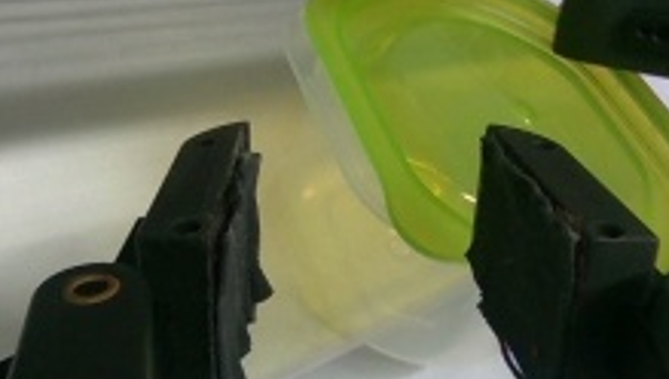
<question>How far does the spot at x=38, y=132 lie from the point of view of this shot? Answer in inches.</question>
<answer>6.5 inches</answer>
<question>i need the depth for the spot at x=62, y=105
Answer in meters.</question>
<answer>0.174 meters</answer>
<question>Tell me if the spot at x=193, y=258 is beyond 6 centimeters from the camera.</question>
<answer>yes</answer>
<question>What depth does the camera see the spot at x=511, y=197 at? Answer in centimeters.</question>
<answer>9.3 centimeters</answer>
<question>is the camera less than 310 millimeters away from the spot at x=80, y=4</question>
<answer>yes</answer>
